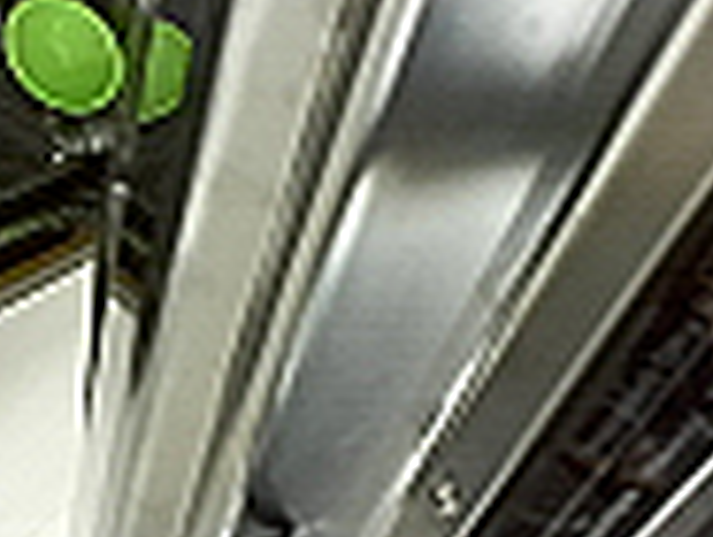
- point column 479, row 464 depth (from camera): 144 mm
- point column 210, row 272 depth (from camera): 143 mm
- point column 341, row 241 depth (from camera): 125 mm
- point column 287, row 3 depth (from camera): 112 mm
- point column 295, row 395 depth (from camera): 148 mm
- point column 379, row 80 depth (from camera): 109 mm
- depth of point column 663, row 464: 140 mm
